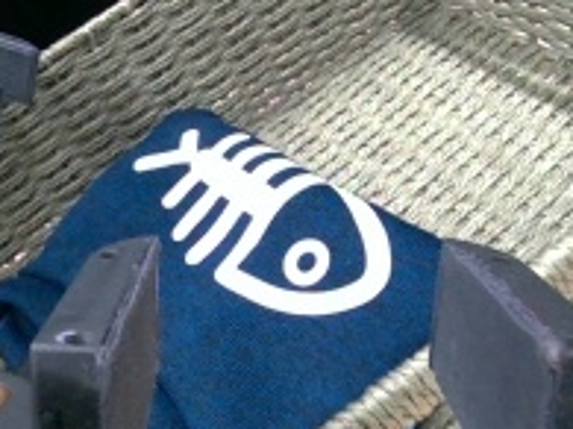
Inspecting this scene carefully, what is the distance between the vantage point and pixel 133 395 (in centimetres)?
8.3

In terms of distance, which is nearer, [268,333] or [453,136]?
[268,333]

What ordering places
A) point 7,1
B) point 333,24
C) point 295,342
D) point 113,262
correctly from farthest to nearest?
point 7,1
point 333,24
point 295,342
point 113,262

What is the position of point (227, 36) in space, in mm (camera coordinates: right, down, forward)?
(-35, -102, 370)

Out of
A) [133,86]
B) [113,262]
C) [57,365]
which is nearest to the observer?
[57,365]

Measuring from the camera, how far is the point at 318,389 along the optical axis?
0.238 metres

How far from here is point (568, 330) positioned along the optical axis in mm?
75

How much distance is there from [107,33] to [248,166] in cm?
10.5

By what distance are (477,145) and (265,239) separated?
0.459 feet

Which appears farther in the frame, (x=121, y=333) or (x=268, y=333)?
(x=268, y=333)

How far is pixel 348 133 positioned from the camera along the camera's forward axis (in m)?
0.388

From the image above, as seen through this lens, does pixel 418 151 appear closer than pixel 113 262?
No

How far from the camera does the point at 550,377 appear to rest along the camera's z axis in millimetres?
72

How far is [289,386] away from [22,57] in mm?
164

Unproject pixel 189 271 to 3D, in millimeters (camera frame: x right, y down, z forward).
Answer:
(-44, 26, 288)

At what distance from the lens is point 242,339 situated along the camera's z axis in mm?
256

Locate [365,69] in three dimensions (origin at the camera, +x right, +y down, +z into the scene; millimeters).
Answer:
(50, -94, 423)

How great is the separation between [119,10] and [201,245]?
0.434 ft

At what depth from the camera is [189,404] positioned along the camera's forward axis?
0.243 m

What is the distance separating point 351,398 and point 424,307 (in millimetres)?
44

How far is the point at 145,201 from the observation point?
0.321 m

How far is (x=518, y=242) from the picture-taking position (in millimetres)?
306
